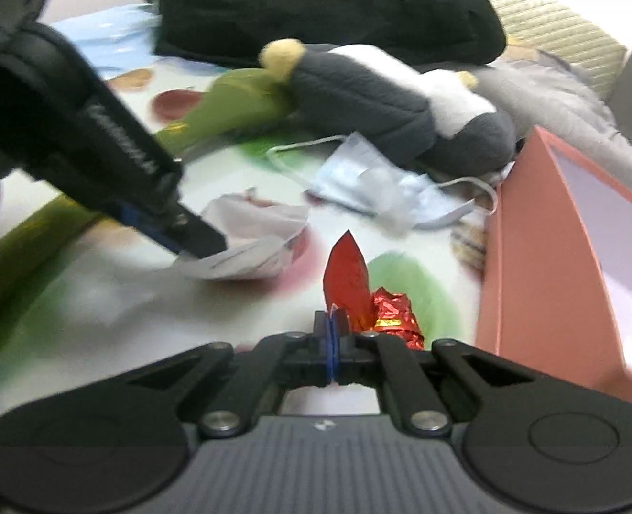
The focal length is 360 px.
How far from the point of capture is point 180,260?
0.553 ft

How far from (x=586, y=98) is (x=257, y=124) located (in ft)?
4.216

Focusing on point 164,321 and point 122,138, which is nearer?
point 122,138

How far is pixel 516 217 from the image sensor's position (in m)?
0.284

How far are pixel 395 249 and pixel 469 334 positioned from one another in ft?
0.313

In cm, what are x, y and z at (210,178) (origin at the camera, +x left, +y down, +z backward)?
(9.3, -6.7, -29.6)

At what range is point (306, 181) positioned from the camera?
329 millimetres

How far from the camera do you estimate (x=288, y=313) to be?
8.74 inches

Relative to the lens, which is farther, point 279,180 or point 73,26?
point 73,26

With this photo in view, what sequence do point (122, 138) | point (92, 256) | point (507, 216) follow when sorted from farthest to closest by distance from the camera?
point (507, 216) > point (92, 256) > point (122, 138)

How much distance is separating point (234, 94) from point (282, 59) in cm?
5.9

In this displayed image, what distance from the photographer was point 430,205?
34.1 centimetres

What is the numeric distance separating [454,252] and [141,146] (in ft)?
0.940

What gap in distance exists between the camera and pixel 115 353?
168 millimetres

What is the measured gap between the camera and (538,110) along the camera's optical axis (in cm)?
49.2

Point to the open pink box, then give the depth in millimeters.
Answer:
(559, 243), 182 millimeters

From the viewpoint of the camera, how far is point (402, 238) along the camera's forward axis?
0.311 metres

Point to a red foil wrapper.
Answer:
[345, 272]

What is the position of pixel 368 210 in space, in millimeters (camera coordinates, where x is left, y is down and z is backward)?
(-48, -42, -319)
